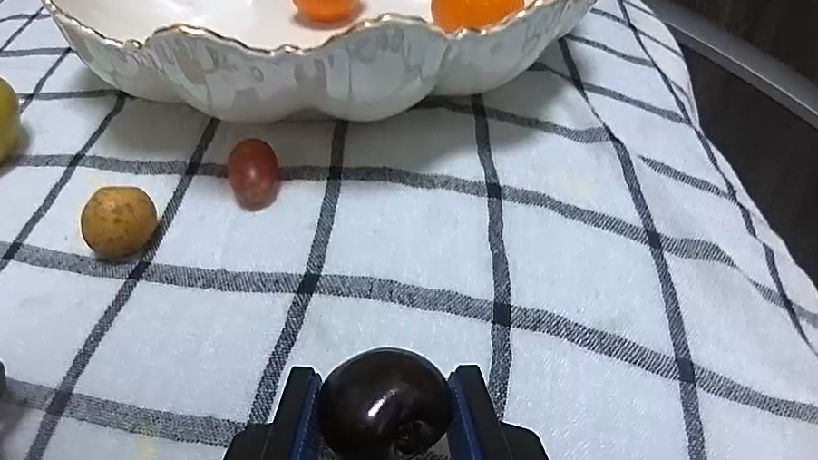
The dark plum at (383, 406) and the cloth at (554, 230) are 108 millimeters apart.
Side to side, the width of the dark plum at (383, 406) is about 28 millimeters.
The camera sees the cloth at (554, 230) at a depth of 188 millimeters.
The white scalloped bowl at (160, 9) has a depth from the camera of 292 millimeters.
